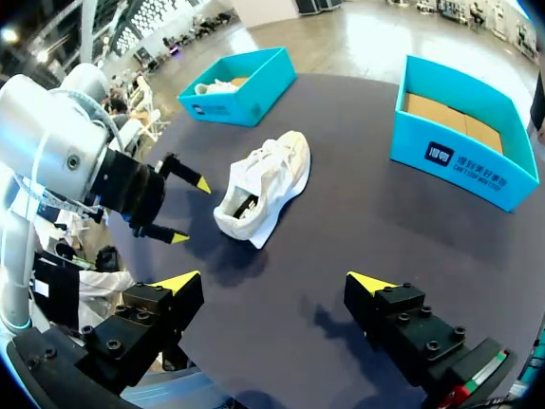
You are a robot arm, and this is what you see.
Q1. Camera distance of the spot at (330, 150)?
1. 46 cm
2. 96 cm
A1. 1

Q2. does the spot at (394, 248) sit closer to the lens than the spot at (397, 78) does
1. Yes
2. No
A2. 1

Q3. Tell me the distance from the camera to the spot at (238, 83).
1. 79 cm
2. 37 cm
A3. 1

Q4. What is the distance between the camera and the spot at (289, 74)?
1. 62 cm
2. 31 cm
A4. 1

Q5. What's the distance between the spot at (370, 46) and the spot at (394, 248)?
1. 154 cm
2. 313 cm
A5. 2

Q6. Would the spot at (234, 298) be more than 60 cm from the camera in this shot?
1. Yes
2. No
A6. 2

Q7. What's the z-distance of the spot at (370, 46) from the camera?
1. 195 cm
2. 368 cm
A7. 1

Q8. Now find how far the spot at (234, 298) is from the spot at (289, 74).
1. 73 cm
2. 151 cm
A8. 1

